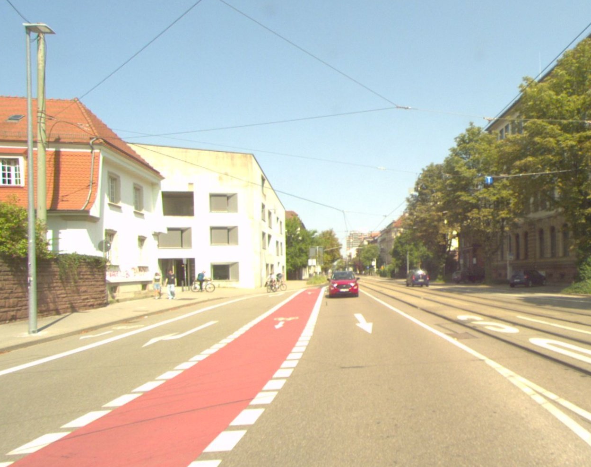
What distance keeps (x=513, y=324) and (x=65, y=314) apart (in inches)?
693

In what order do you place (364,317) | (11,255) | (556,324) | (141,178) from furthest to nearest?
(141,178)
(11,255)
(364,317)
(556,324)

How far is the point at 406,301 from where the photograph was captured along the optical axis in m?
21.0

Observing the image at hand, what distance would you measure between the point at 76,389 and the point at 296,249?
7010 cm

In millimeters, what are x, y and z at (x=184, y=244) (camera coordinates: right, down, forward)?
(-10064, 1273, 47529)

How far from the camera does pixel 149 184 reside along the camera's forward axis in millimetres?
31837

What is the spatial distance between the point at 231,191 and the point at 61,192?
916 inches

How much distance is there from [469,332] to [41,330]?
43.9 feet

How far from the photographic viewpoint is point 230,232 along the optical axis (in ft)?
155

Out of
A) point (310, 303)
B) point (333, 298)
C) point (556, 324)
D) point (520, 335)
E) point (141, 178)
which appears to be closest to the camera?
point (520, 335)

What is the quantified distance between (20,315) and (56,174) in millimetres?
8973

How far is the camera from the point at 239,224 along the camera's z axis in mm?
46723

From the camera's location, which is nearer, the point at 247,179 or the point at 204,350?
the point at 204,350

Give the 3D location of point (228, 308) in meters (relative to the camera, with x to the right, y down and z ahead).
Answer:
(-2.95, 3.74, 22.60)

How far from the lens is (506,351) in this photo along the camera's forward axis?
24.9 feet

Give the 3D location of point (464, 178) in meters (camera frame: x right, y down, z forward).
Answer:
(15.32, -5.10, 36.96)

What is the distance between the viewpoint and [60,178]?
24.6m

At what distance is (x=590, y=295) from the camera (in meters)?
19.8

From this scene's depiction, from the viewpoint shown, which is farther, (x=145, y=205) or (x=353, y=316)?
(x=145, y=205)

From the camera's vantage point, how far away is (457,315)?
554 inches

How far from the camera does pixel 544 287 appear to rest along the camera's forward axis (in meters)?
29.4

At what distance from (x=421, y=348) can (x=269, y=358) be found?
3114 mm

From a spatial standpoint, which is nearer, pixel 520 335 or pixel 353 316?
pixel 520 335
